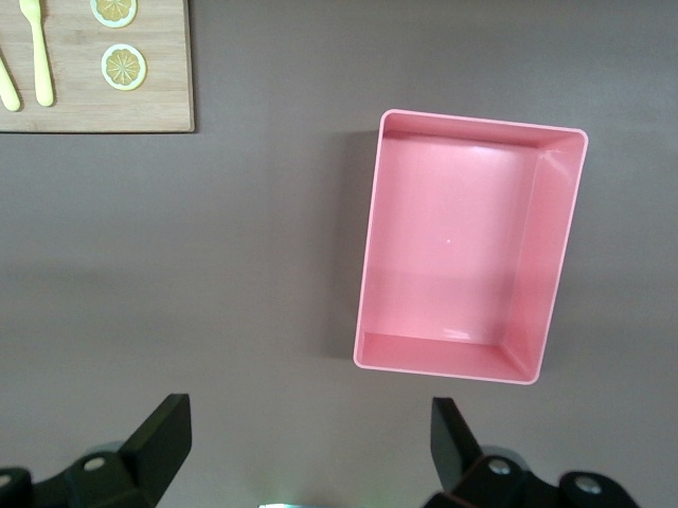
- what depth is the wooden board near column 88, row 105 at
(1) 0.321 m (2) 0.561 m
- 2
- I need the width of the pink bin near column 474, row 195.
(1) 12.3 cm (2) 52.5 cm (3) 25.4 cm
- 3
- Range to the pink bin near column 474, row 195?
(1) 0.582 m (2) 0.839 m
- 1
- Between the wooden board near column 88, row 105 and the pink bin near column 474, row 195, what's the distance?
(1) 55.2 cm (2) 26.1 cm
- 1
